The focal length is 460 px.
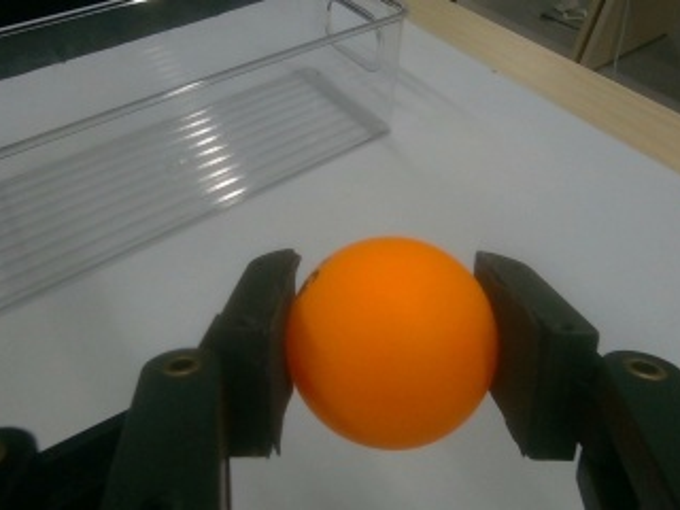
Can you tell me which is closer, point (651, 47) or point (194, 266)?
point (194, 266)

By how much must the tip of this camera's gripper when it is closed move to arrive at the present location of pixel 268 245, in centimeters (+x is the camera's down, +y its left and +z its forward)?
(-1.1, 4.4, 11.7)

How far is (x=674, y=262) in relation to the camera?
0.225 m

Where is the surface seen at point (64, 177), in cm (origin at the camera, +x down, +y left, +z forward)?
(-4.3, 15.4, 25.7)

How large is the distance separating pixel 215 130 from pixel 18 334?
153mm

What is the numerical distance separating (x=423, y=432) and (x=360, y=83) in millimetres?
213

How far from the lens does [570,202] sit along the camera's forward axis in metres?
0.250

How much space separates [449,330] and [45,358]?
7.31 inches

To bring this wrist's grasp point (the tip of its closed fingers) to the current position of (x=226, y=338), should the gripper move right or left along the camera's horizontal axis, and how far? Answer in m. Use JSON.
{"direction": "left", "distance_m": 0.026}

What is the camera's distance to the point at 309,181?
25.8 centimetres

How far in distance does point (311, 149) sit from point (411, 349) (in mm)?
217

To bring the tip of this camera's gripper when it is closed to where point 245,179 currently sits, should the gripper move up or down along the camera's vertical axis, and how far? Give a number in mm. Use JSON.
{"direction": "up", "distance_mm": 48}

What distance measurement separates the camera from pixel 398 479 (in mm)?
163

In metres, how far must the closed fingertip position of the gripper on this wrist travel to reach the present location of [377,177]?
0.157

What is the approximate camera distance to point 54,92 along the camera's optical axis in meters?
0.312

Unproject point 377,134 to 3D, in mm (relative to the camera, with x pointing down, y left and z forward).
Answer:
(-73, -23, 281)

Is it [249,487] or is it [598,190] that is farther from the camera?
[598,190]

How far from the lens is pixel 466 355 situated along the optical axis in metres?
0.074

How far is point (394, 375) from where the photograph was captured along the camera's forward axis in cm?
7.3

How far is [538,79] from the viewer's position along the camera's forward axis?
1.180 ft

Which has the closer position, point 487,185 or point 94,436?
point 94,436

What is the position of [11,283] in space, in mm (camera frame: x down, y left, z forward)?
(13, 152, 213)

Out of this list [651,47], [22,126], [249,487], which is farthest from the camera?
[651,47]

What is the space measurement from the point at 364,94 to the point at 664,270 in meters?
0.177

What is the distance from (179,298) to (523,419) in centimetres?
17.0

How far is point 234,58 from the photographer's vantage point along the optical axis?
33.3cm

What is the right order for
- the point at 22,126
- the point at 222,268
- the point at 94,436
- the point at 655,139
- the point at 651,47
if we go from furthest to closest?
1. the point at 651,47
2. the point at 655,139
3. the point at 22,126
4. the point at 222,268
5. the point at 94,436
